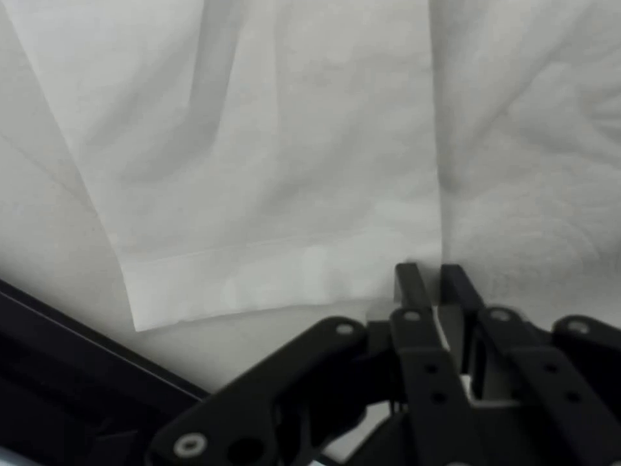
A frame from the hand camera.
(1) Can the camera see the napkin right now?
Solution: Yep
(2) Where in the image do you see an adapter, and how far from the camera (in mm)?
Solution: No adapter visible
